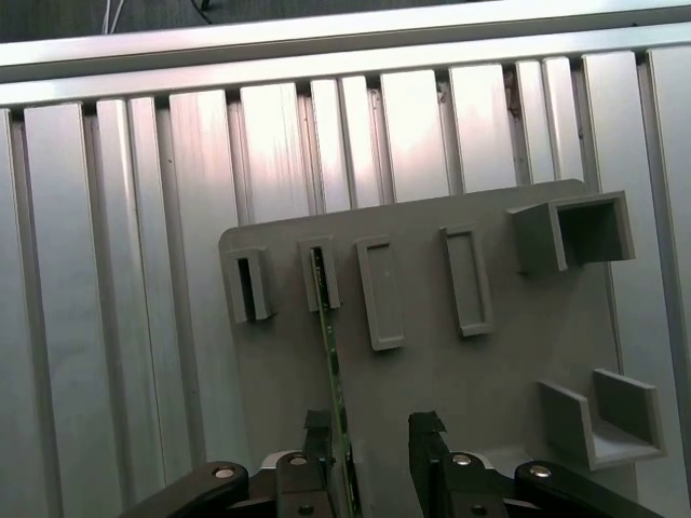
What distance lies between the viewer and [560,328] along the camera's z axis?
0.234m

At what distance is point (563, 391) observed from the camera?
0.210 m

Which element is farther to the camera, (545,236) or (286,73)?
(286,73)

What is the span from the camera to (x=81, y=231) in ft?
0.770

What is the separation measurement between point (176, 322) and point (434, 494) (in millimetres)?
171

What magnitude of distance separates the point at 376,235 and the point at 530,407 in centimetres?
12.6

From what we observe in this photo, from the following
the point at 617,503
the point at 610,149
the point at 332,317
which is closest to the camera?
the point at 617,503

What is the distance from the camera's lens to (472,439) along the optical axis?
231 millimetres

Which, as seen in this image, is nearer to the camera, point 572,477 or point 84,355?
point 572,477

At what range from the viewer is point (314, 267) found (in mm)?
208

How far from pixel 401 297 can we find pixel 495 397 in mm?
75

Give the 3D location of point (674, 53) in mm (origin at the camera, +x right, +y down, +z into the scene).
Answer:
(194, -124, 249)

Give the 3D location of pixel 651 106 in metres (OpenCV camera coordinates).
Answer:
(0.182, -0.094, 0.250)

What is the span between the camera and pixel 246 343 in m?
0.229

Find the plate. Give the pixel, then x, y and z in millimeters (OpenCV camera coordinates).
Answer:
(432, 400), at (48, 73, 231)

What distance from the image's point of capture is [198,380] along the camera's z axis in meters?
0.234

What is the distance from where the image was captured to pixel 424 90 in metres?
0.243

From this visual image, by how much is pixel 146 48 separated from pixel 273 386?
7.87 inches
